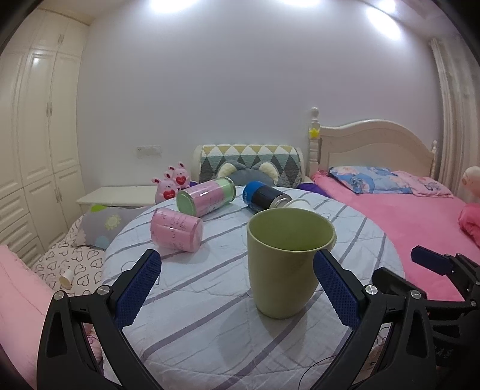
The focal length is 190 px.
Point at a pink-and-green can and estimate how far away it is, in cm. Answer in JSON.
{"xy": [207, 195], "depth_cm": 37.8}
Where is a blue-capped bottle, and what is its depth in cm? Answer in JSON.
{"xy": [264, 196], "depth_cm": 36.4}
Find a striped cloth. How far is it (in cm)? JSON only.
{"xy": [210, 315], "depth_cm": 16.4}
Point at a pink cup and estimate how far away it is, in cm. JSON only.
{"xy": [177, 229], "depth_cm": 25.1}
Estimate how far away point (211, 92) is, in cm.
116.5
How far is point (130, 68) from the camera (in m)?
1.082
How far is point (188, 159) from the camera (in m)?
1.359
